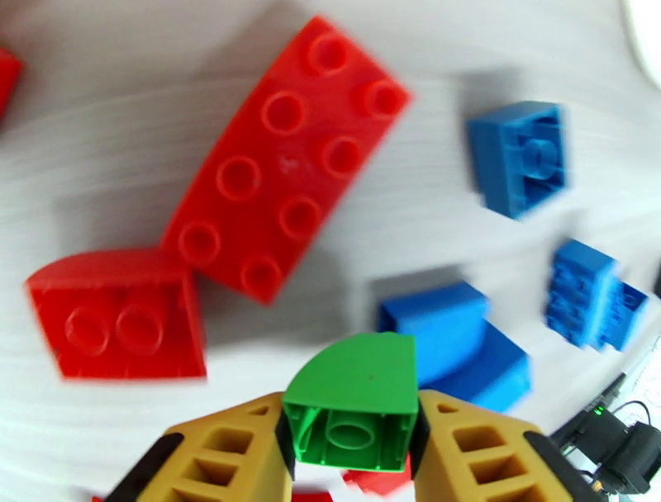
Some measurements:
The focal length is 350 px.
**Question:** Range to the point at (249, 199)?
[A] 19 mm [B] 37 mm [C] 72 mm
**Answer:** C

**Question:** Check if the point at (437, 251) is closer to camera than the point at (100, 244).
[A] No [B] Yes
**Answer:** A

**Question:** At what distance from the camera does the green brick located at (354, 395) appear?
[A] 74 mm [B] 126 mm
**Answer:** A

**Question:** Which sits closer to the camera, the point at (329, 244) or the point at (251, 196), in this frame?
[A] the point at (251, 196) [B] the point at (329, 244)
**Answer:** A

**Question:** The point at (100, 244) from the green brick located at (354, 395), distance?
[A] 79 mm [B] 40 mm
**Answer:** A

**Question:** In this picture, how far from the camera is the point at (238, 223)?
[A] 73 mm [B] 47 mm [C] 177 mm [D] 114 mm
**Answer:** A

